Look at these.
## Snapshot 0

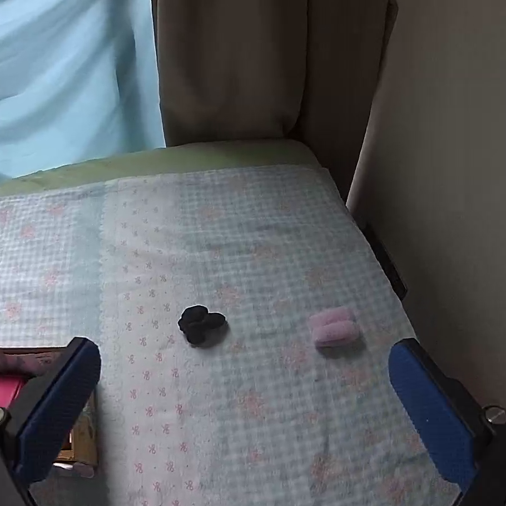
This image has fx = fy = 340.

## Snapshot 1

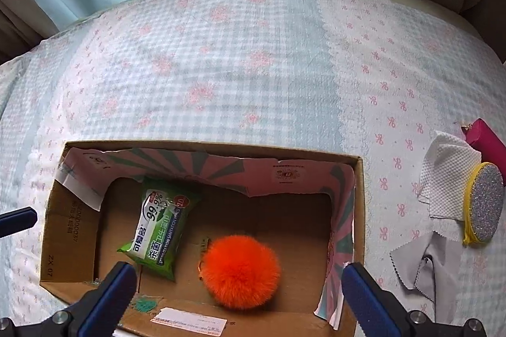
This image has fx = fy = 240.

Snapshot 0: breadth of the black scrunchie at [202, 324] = 6.0 cm
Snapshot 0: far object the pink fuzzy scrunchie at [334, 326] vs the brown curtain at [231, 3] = the brown curtain
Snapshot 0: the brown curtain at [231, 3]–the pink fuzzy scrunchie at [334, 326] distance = 68.5 cm
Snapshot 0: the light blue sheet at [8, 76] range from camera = 76.7 cm
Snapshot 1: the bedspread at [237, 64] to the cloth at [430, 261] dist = 38.7 cm
